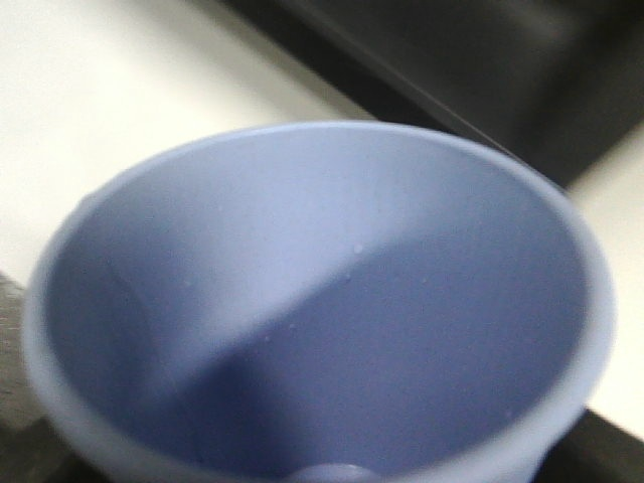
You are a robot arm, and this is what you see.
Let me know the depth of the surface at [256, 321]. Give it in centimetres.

12.4

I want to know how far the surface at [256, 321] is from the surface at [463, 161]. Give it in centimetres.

6.3

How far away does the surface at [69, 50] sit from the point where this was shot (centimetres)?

33.6

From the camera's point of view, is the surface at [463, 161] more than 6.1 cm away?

yes

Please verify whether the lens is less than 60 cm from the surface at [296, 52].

yes

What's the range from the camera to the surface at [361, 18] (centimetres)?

23.6

